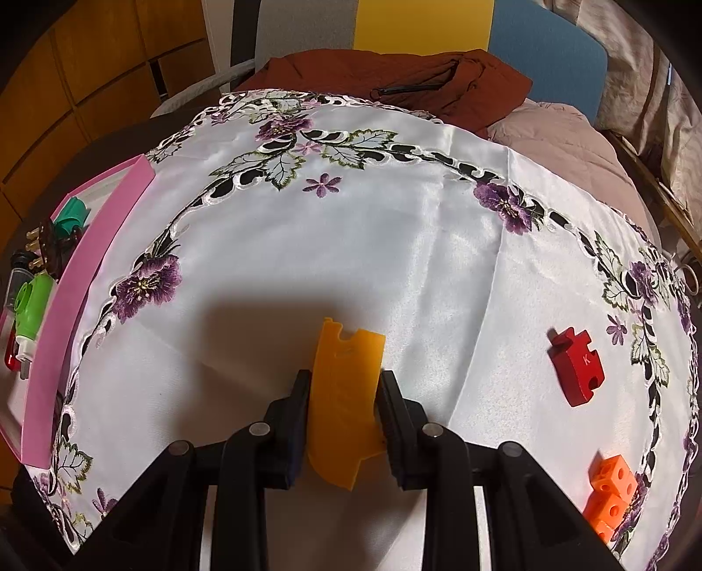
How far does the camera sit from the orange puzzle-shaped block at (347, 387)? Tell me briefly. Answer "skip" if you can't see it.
Looks like 4.0 inches.
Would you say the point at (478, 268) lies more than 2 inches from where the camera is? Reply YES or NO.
YES
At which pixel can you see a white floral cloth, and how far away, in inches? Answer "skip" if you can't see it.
(351, 246), 6.3 inches
